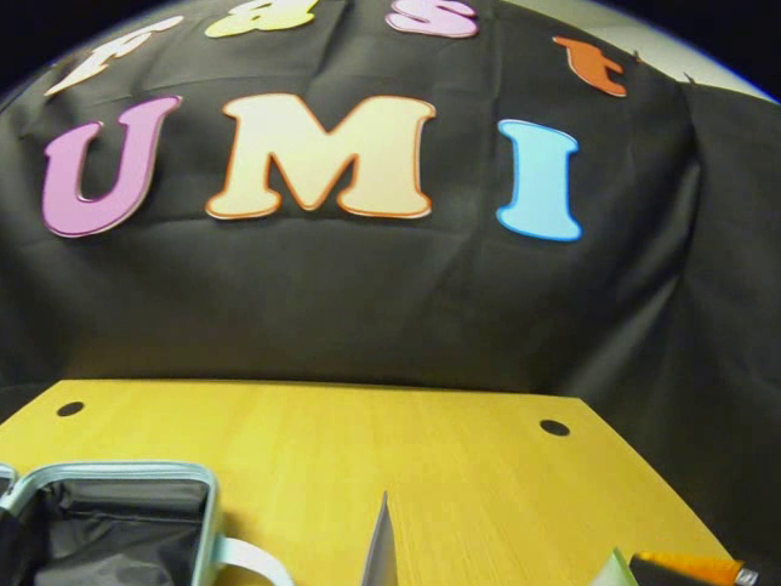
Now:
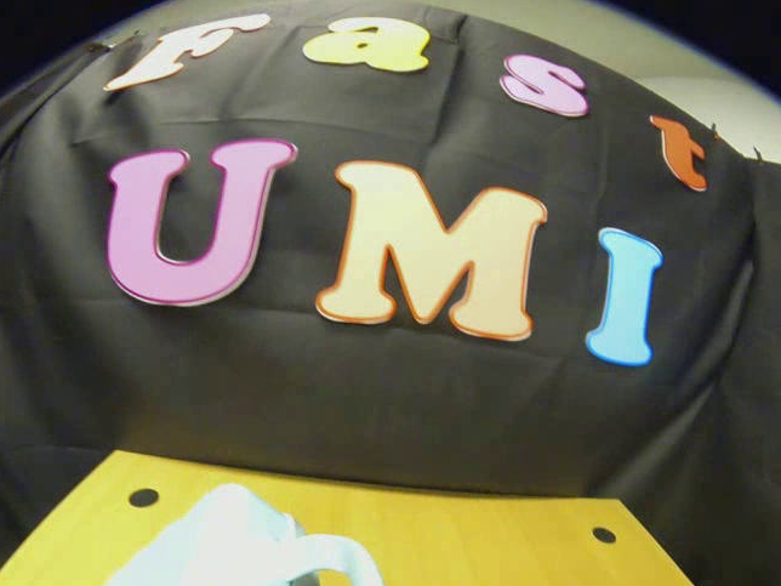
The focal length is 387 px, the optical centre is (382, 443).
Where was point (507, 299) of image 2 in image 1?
[398, 182]
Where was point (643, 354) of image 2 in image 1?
[571, 230]
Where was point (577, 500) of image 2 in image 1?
[527, 395]
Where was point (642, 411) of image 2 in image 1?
[585, 293]
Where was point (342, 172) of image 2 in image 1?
[229, 107]
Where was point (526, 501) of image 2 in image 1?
[463, 396]
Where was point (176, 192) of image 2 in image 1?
[94, 150]
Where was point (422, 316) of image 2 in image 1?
[308, 204]
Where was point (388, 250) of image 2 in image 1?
[271, 156]
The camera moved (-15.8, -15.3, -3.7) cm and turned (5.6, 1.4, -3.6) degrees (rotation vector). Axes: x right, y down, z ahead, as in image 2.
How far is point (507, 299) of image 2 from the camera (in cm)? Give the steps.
In image 1: (398, 182)
Lens distortion: too large to triangulate
Depth ≈ 54.8 cm
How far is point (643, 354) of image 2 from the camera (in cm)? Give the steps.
In image 1: (571, 230)
Lens distortion: too large to triangulate
Depth ≈ 59.9 cm
